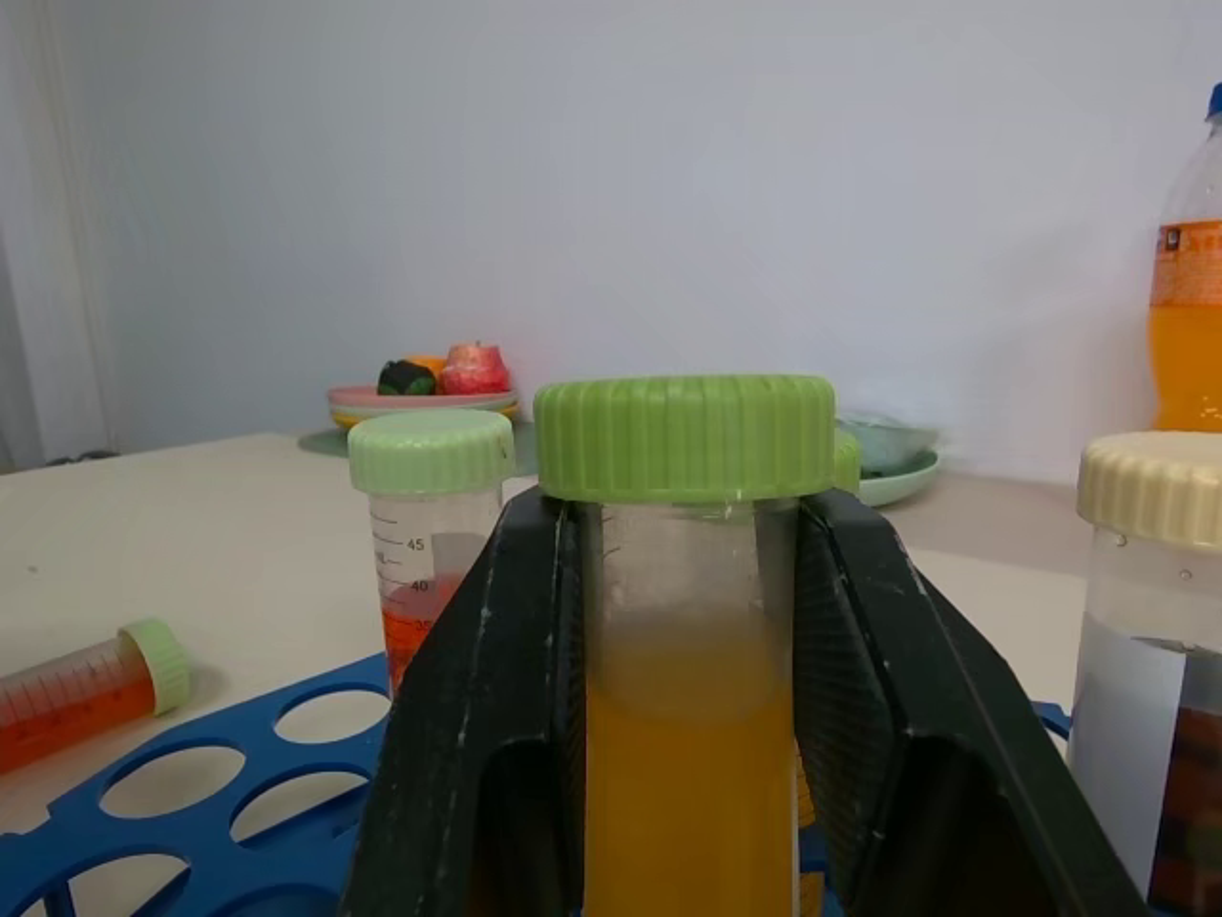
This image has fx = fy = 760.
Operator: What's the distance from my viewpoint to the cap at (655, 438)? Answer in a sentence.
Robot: It's 0.074 m away.
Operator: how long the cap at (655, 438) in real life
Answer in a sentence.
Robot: I'd guess 0.031 m.
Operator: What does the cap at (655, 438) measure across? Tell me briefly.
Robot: The cap at (655, 438): about 0.012 m.
